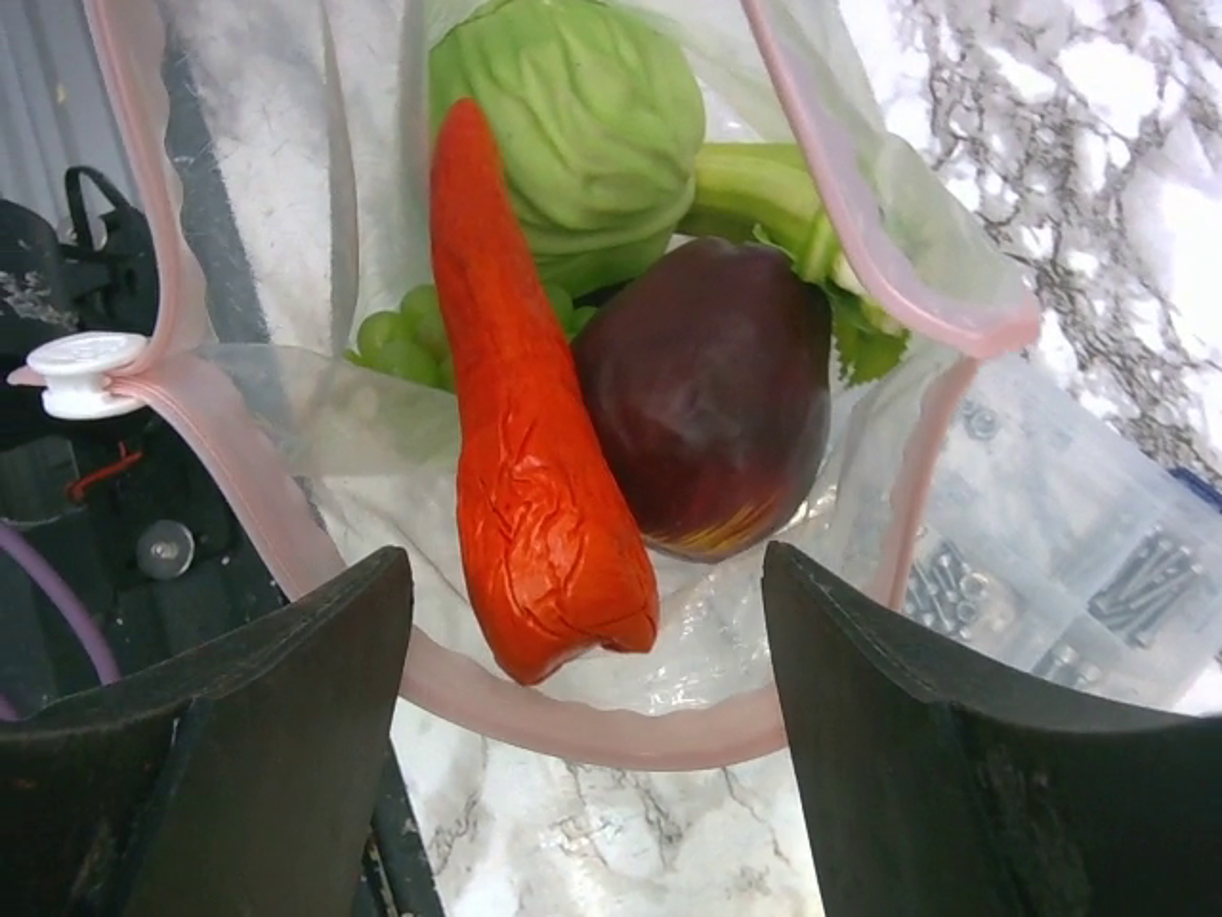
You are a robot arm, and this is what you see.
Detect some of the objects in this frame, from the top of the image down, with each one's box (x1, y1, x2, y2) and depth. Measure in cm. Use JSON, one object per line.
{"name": "green cabbage", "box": [430, 0, 705, 296], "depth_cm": 20.0}
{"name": "red chili pepper", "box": [430, 99, 659, 684], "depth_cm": 13.8}
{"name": "purple eggplant", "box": [573, 237, 831, 562], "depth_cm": 16.1}
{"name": "green grape bunch", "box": [348, 285, 596, 394], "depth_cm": 21.1}
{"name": "clear plastic box", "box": [903, 357, 1222, 709], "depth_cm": 34.1}
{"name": "metal screw", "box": [1102, 527, 1174, 598], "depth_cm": 32.3}
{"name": "metal screw", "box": [932, 554, 959, 596], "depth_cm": 34.6}
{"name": "metal screw", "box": [1128, 567, 1197, 608], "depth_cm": 31.9}
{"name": "metal screw", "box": [1127, 596, 1178, 650], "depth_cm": 32.2}

